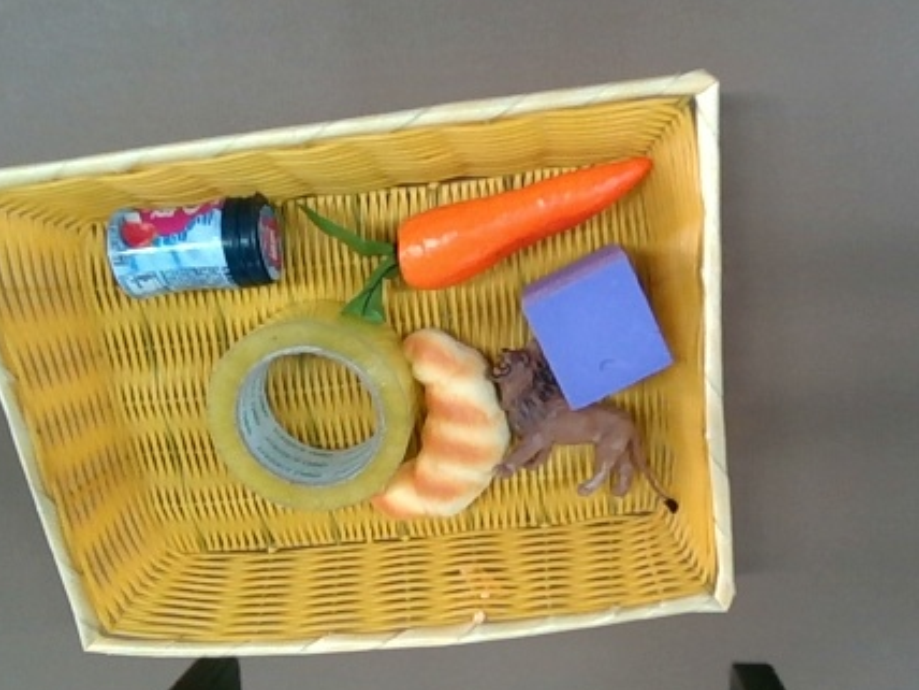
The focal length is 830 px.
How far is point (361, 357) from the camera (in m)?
0.443
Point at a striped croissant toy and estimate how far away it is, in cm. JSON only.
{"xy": [464, 439], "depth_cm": 46.9}
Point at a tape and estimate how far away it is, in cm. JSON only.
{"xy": [288, 471], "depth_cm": 47.1}
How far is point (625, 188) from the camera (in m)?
0.437
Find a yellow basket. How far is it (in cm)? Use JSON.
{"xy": [179, 564], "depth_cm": 53.1}
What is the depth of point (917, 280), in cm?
48.1
